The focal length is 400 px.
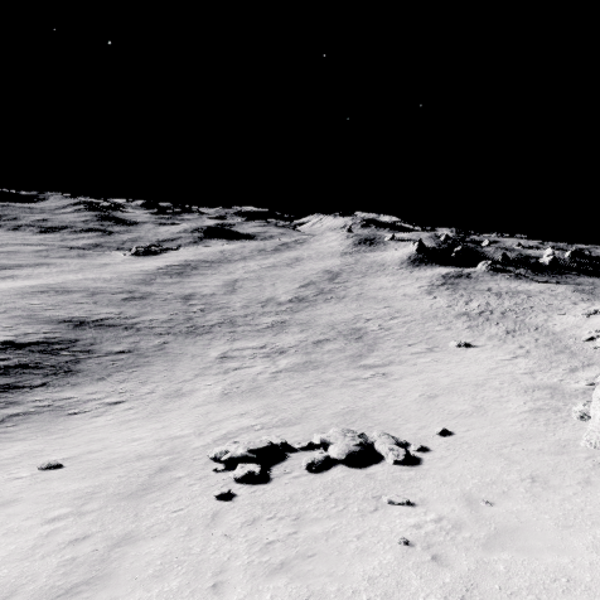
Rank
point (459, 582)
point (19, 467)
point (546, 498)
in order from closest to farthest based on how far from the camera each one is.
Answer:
point (459, 582) → point (546, 498) → point (19, 467)

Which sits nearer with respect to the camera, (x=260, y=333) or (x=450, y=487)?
(x=450, y=487)

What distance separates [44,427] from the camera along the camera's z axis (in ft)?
61.4

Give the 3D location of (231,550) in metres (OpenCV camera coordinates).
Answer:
(-1.52, 5.44, 8.78)

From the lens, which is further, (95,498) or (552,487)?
(95,498)

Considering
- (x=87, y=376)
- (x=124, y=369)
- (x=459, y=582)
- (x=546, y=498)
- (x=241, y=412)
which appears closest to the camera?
(x=459, y=582)

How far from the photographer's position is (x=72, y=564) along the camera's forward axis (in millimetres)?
8583

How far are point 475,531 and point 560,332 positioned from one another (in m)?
34.6

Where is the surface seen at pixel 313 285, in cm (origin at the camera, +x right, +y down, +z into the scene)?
(193, -232, 6695)

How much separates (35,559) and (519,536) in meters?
10.5

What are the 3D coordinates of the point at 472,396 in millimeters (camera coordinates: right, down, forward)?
(8352, 4755, 20651)

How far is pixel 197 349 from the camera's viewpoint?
3462 cm

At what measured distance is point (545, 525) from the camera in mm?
8938

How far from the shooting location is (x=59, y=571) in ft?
27.4

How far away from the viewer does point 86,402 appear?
2229 centimetres

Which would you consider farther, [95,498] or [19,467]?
[19,467]

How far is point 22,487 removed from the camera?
42.1ft

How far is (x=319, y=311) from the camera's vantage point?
51.3 m

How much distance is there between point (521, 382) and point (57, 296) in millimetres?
49318

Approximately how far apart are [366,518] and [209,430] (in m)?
9.76

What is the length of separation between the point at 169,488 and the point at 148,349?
23.0 metres

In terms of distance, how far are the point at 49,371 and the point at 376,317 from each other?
34.4 metres

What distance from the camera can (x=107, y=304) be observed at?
47.4 metres
